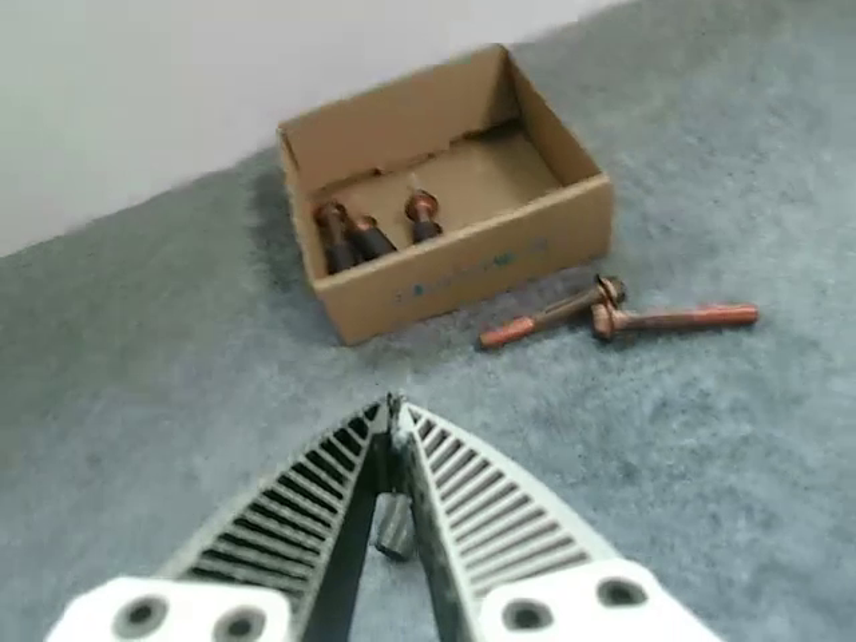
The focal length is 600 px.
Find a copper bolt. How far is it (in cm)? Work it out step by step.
Pixel: (610, 320)
Edges: (593, 321), (755, 321)
Span in the image = 755 - 593 = 162 px
Real span ~ 7.4 cm
Distance = focal length * real span / span in the image = 600 * 7.4 / 162 = 27.4 cm
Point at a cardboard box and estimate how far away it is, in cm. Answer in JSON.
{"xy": [464, 123], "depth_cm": 40.0}
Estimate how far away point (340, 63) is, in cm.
43.9
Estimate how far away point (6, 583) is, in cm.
28.4
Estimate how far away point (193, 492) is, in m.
0.292
